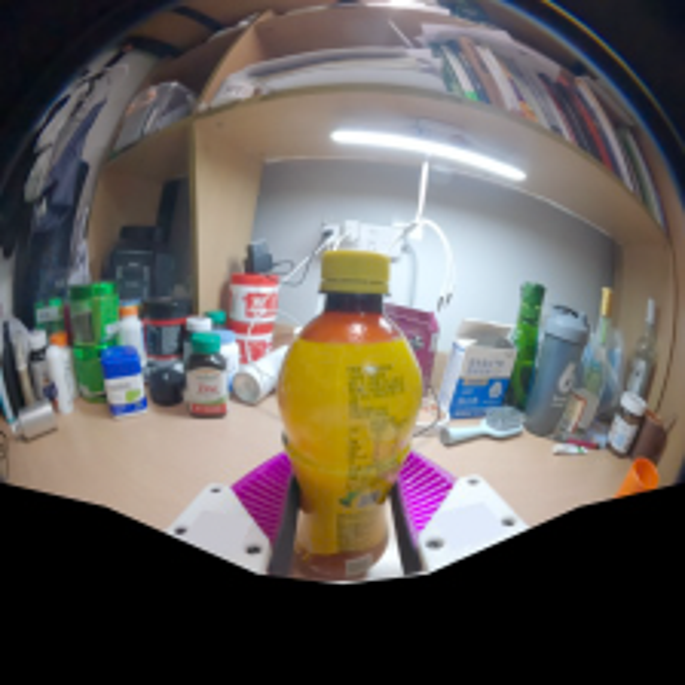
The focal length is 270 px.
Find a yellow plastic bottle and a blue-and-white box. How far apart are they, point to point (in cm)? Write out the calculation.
Yellow plastic bottle: at (350, 380), depth ~ 7.4 cm
Blue-and-white box: at (475, 377), depth ~ 39.2 cm
Gap in the image plane ~ 21.6 cm
Depth gap = 39.2 - 7.4 = 31.8 cm
Distance = sqrt(gap in the image plane**2 + depth gap**2) = sqrt(21.6**2 + 31.8**2) = 38.4 cm
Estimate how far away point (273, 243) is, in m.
0.634
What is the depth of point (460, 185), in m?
0.539
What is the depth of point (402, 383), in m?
0.079
